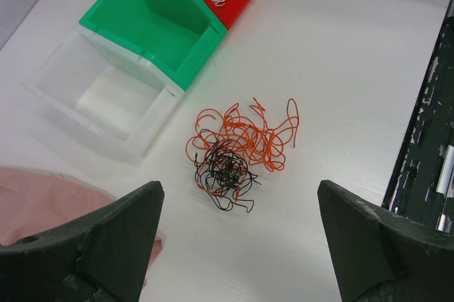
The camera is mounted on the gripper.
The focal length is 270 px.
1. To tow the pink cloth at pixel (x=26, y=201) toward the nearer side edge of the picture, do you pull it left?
Yes.
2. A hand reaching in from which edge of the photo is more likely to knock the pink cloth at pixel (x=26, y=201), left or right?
Left.
